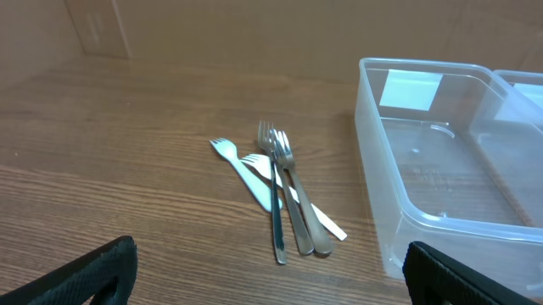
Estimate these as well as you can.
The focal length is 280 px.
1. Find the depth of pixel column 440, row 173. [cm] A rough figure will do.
37
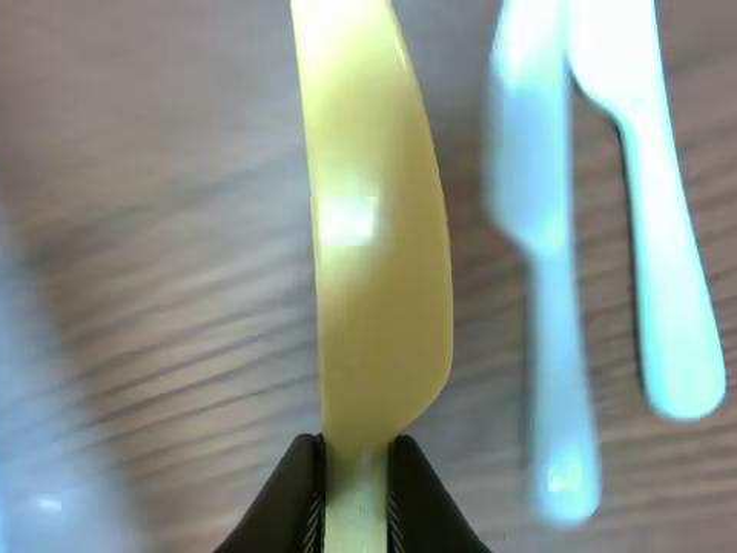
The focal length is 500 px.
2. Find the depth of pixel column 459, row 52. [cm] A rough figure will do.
13
